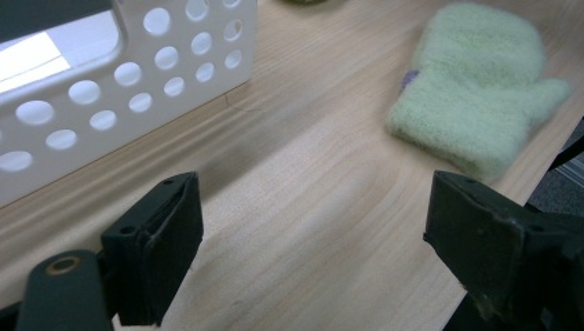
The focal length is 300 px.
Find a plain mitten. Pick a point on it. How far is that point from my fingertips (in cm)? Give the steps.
Where the fingertips would meet: at (317, 185), depth ≈ 11.4 cm
Plain mitten: at (475, 88), depth ≈ 16.2 cm
Forward = object depth − fingertip depth = 16.2 − 11.4 = 4.8 cm
Right of the fingertips ≈ 9.0 cm
Down from the fingertips ≈ -4.9 cm
Total distance = √(forward² + right² + down²) = √(4.8² + 9.0² + (-4.9)²) = 11.3 cm
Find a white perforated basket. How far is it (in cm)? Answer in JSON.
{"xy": [124, 83], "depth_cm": 10.6}
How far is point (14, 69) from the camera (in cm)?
14.6
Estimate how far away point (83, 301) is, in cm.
5.0
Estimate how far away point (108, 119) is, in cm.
11.3
